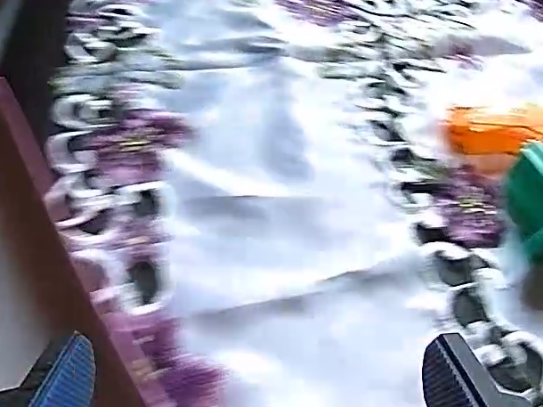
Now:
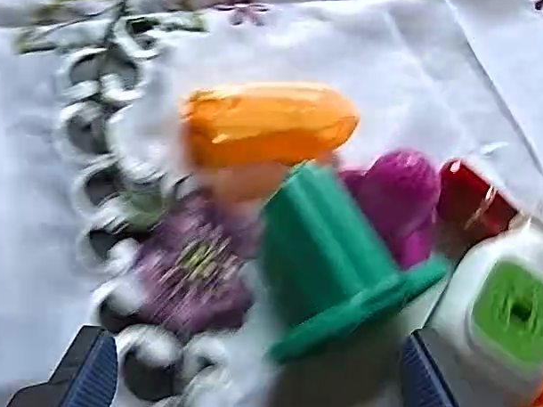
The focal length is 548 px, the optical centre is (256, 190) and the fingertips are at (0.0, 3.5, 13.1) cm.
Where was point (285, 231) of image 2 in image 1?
[522, 186]
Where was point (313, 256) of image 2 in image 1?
out of view
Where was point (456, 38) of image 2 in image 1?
out of view
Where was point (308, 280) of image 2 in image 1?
[541, 209]
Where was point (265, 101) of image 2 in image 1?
[500, 109]
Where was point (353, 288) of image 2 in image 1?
out of view
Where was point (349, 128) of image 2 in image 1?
out of view
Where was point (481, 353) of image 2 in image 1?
out of view
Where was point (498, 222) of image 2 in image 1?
out of view
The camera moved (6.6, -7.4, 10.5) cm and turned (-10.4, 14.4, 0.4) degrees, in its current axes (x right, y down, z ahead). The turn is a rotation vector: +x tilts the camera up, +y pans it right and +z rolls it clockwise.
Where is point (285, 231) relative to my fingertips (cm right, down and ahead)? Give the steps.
In image 1: (522, 186)
Lens distortion: large, but it mostly cancels out here
With the camera's turn undone = (522, 186) rotated by (10.4, -14.4, -0.4) degrees = (370, 88)
Shift in y = 88 - 231 = -143 px
Pixels from centre = 88 - 190 = -102 px
Depth = (focal length * move down - pixels from centre * move ahead) / shift = (548 * (-7.4) - (-102) * 10.5) / (-143) = (-4055.2 - (-1071)) / (-143) = -2984.2 / (-143) = 20.9 cm
Right of the camera = (x - centre x) * depth / focal length = (285 - 256) * 20.9 / 548 = 1.1 cm
Down from the camera = (y - centre y) * depth / focal length = (231 - 190) * 20.9 / 548 = 1.6 cm
From the fingertips = (right, down, depth) - fingertips = (1.1, 1.6, 20.9) - (0.0, 3.5, 13.1) = (1.1, -1.9, 7.8) cm
Between the fingers? no
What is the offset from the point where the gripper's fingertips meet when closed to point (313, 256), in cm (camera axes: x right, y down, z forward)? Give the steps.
In image 1: out of view, so can't triangulate
Depth by eye ≈ 19.0 cm
Right of the camera = (x - centre x) * depth / focal length = (313 - 256) * 19.0 / 548 = 2.0 cm
Down from the camera = (y - centre y) * depth / focal length = (256 - 190) * 19.0 / 548 = 2.3 cm
From the fingertips = (right, down, depth) - fingertips = (2.0, 2.3, 19.0) - (0.0, 3.5, 13.1) = (2.0, -1.2, 5.9) cm
Between the fingers? no
